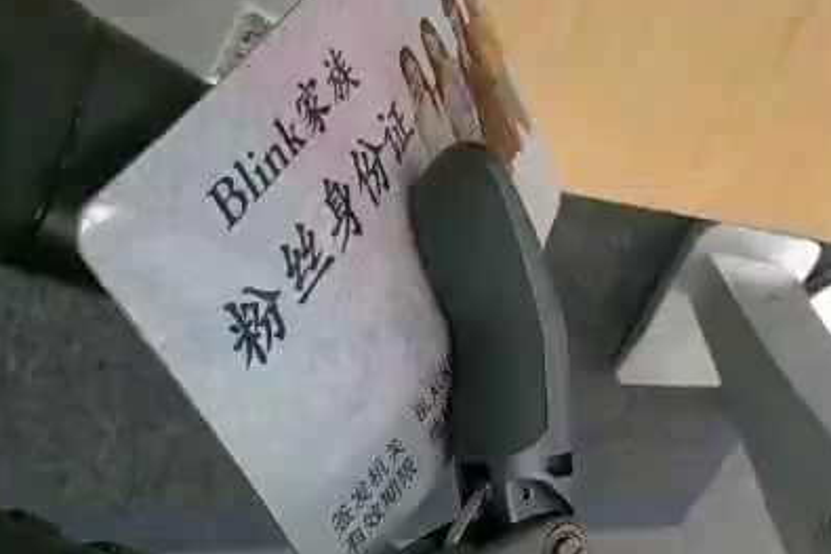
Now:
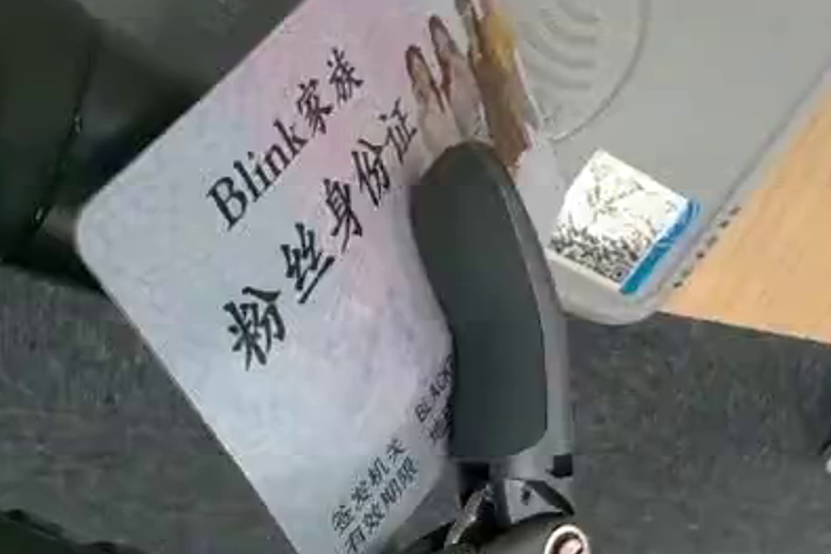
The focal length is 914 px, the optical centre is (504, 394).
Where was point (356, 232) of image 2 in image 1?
moved
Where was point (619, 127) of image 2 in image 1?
out of view
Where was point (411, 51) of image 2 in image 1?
moved
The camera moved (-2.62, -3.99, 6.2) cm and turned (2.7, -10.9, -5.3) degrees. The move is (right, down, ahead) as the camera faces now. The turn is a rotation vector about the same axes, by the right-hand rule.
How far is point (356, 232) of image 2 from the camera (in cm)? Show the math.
In image 1: it moved, so can't triangulate
Estimated depth ≈ 11.8 cm
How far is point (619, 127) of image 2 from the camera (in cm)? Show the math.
In image 1: out of view, so can't triangulate
Estimated depth ≈ 15.6 cm
